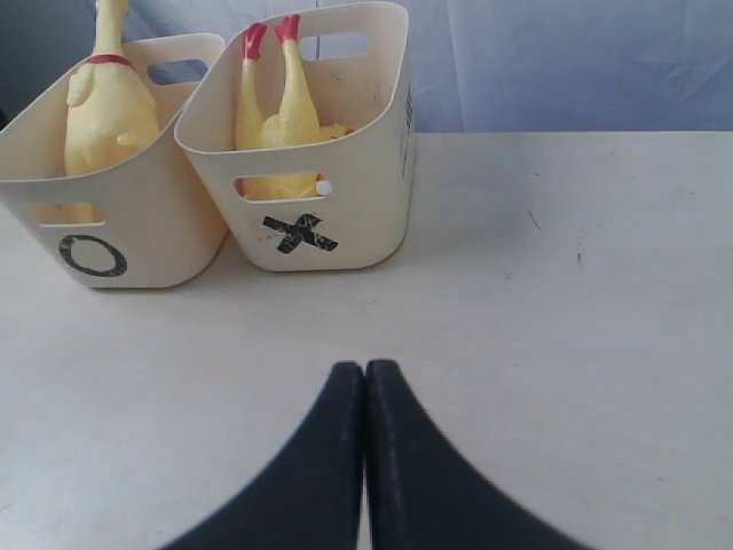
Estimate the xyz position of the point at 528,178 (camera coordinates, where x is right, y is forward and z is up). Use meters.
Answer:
(0.156, 0.537, 0.070)

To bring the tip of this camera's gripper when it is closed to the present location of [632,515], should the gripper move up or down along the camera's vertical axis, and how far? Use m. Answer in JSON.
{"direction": "down", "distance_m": 0.113}

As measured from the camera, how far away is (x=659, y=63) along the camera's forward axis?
0.611 meters

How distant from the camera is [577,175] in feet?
1.719

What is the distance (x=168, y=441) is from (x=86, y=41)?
0.818 meters

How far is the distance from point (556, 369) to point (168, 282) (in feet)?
1.126

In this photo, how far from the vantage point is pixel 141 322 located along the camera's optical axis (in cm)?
51.1

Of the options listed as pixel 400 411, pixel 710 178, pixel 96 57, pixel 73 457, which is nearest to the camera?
pixel 400 411

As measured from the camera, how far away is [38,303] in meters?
0.560

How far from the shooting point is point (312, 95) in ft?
2.053

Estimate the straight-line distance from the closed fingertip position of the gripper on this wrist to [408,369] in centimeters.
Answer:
30.1

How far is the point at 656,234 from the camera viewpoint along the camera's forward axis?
1.493ft

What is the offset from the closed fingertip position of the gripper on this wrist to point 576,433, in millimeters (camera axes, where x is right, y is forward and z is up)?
(131, 236, -80)

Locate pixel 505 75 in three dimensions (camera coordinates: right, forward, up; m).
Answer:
(0.170, 0.682, 0.212)

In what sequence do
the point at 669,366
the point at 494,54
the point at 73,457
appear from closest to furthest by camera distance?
the point at 669,366 → the point at 73,457 → the point at 494,54

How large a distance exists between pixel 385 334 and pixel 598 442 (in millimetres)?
166

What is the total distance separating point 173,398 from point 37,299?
0.734ft

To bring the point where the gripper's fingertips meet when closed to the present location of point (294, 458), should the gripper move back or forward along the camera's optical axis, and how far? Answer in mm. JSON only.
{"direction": "back", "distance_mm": 40}

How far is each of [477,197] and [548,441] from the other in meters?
0.246

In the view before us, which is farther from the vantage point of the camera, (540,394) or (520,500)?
(540,394)

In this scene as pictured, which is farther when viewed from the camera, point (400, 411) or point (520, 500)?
point (520, 500)

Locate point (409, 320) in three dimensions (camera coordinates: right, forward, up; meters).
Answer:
(0.036, 0.447, -0.054)

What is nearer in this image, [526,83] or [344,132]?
[344,132]

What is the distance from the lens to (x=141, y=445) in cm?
42.0

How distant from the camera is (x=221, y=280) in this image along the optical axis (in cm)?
52.8

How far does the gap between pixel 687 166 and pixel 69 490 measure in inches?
22.05

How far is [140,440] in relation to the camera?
0.422 m
